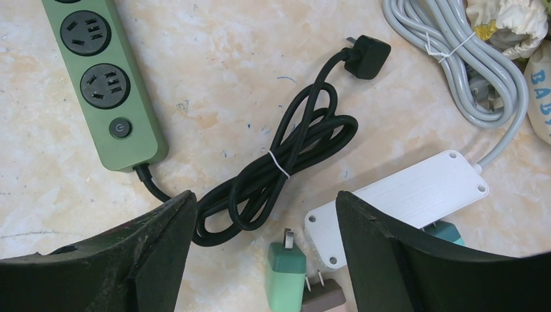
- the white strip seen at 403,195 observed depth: 0.238 meters
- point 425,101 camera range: 0.288 meters
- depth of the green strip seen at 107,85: 0.217 meters
